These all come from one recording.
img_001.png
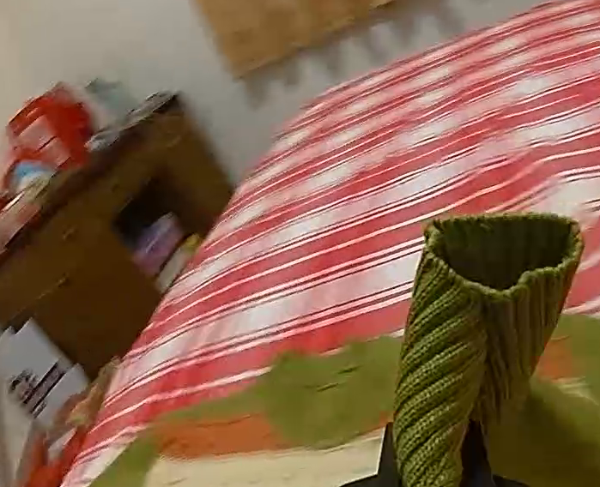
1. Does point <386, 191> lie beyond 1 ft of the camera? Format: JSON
{"answer": true}
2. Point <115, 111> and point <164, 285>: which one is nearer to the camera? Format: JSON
{"answer": "point <164, 285>"}
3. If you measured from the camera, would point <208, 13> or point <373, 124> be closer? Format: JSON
{"answer": "point <373, 124>"}
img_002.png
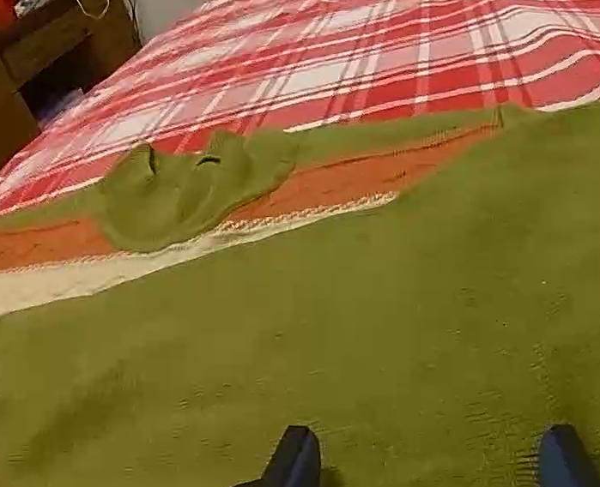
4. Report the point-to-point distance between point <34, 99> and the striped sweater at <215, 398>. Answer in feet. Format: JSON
{"answer_ft": 6.6}
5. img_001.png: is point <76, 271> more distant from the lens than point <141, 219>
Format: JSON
{"answer": false}
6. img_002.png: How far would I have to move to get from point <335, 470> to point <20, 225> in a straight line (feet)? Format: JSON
{"answer_ft": 1.0}
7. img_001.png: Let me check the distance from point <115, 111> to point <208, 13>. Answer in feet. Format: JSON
{"answer_ft": 2.1}
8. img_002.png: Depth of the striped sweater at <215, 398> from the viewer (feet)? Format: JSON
{"answer_ft": 0.5}
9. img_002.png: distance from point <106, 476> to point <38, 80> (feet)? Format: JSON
{"answer_ft": 6.8}
